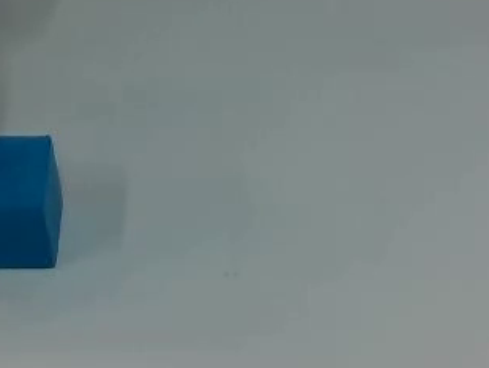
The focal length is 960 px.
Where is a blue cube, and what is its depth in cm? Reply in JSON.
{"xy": [2, 204], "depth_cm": 46.3}
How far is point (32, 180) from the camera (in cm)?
47.2
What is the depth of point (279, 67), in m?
0.602
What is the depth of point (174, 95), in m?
0.586
